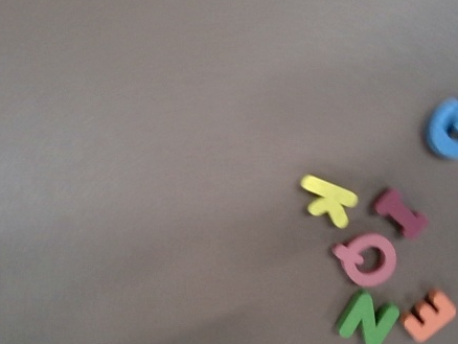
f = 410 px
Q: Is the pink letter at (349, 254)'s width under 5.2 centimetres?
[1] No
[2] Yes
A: [2]
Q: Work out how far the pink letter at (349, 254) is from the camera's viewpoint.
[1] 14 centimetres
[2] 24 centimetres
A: [2]
